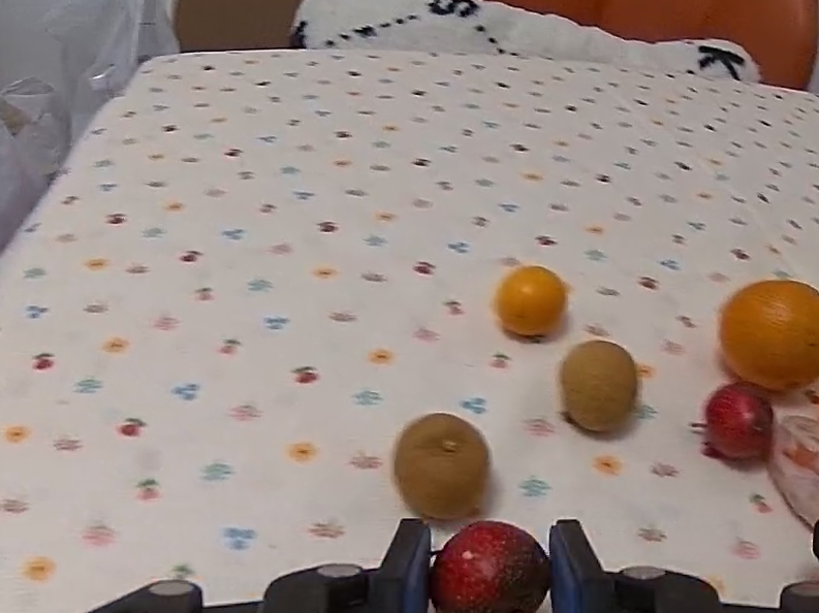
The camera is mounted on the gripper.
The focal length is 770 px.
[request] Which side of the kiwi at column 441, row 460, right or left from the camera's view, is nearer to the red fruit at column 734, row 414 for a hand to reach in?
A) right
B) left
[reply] A)
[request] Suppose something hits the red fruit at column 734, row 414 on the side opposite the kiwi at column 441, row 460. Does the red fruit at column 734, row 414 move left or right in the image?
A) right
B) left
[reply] B)
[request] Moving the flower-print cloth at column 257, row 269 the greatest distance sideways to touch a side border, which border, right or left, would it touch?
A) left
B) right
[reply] B)
